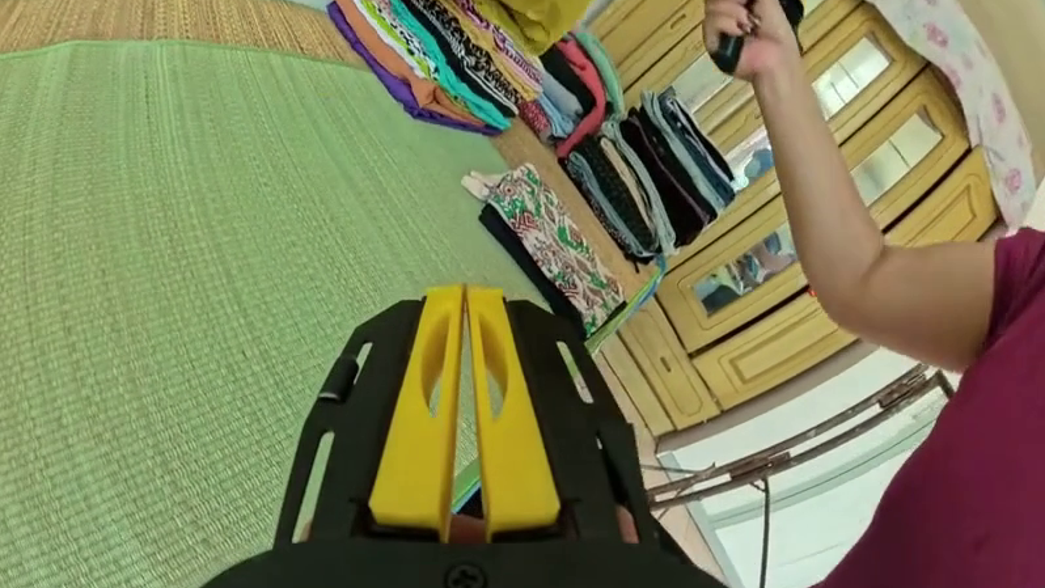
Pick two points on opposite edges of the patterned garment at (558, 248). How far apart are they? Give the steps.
True size ≈ 42.2 cm
Edge pixels: (505, 176), (609, 318)
Apparent size = √((609 - 505)² + (318 - 176)²) = 176 px
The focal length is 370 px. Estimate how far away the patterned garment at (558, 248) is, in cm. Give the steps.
Depth = focal length × true size / apparent size = 370 × 42.2 / 176 = 88.7 cm
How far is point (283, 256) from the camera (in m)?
0.439
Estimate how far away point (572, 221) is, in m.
1.116
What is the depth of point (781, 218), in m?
1.383
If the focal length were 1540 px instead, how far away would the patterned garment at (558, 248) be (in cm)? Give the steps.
Depth = focal length × true size / apparent size = 1540 × 42.2 / 176 = 369.3 cm
